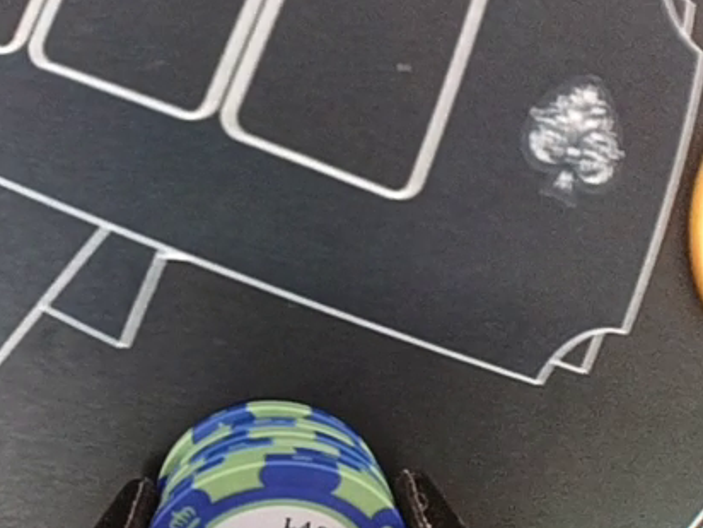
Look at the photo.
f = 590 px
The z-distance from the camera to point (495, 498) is 0.106 m.
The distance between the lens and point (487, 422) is 0.103 m.
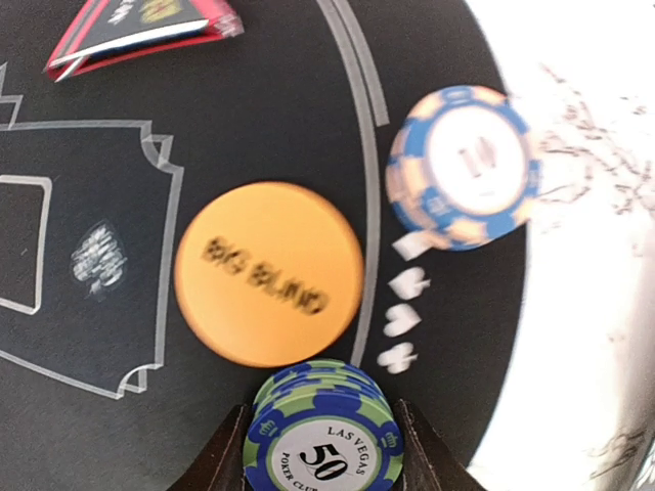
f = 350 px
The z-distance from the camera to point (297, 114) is 0.096 m.
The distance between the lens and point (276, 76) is 0.096 m.
